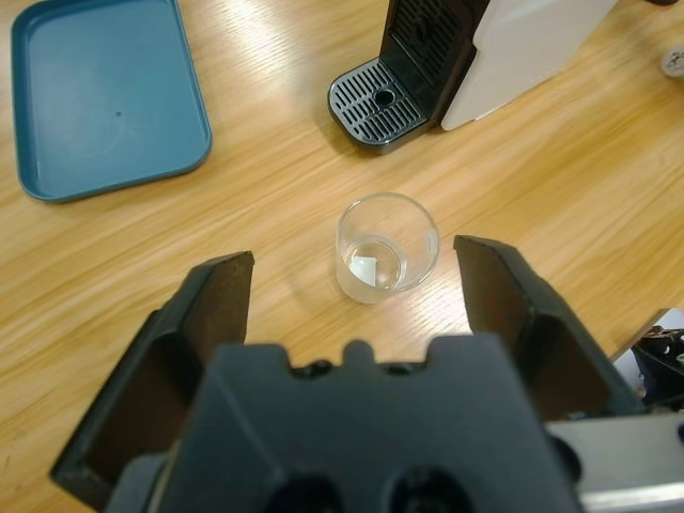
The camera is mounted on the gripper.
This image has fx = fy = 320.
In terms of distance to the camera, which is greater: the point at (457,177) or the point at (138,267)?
The point at (457,177)
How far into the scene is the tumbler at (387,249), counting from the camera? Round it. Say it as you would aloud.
Thirty centimetres
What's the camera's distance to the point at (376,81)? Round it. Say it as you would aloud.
Thirty-one centimetres
